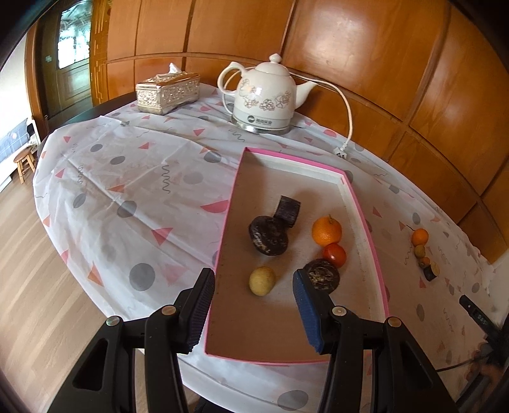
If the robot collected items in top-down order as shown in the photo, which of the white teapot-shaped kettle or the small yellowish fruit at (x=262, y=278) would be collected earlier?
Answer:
the white teapot-shaped kettle
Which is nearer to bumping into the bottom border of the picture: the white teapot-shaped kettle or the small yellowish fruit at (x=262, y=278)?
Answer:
the small yellowish fruit
